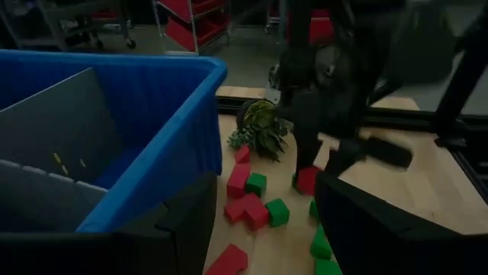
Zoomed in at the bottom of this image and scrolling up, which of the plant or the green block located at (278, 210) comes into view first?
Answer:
the green block
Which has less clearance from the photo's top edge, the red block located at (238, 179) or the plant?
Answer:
the plant
